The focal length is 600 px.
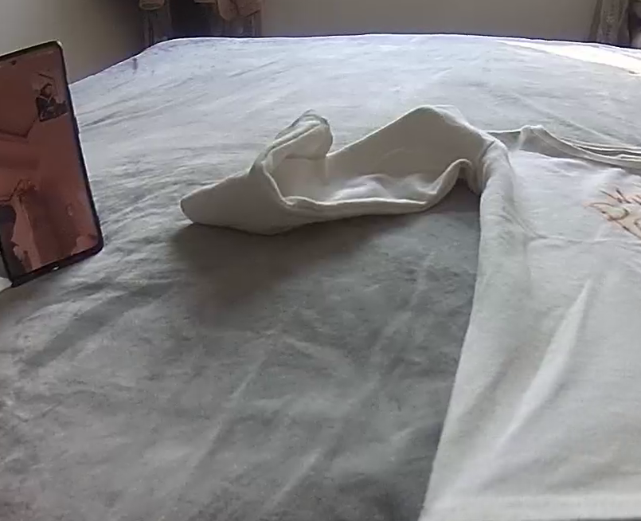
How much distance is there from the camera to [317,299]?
1.001 feet

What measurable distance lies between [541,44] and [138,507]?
4.981ft

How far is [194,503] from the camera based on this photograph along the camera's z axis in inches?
7.40

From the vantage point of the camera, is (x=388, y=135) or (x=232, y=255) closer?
(x=232, y=255)

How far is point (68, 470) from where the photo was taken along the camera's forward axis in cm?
21.0

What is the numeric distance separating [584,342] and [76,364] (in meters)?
0.24

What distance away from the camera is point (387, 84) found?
2.839ft

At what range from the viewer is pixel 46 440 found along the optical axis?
227 mm

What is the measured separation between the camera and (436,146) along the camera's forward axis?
45.5 cm

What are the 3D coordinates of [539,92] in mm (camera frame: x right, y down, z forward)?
(300, -253, 797)

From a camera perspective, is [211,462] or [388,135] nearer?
[211,462]

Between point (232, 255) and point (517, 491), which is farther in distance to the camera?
point (232, 255)

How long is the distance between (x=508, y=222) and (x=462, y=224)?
0.04 m

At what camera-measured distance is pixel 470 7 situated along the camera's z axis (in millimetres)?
2475

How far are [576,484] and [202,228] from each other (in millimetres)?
311

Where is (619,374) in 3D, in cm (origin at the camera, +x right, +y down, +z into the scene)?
(11.6, 4.1, 20.8)

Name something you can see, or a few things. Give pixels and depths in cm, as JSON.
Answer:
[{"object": "grey bed cover", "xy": [190, 390], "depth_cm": 25.0}, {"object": "upright phone", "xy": [31, 159], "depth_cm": 38.9}]

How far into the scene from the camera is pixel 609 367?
21.2 centimetres
